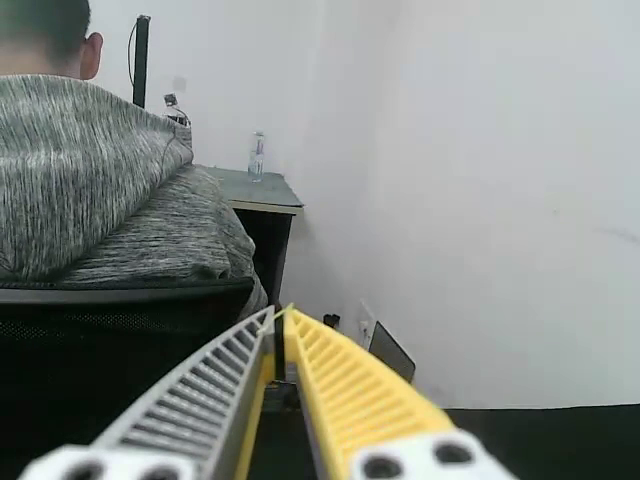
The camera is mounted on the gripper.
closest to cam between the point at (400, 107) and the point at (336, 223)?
The point at (400, 107).

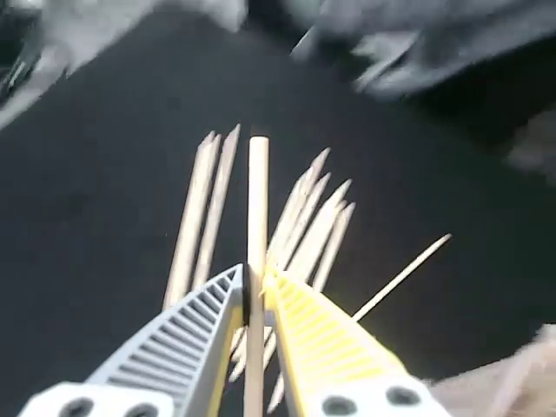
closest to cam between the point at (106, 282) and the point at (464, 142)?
The point at (106, 282).

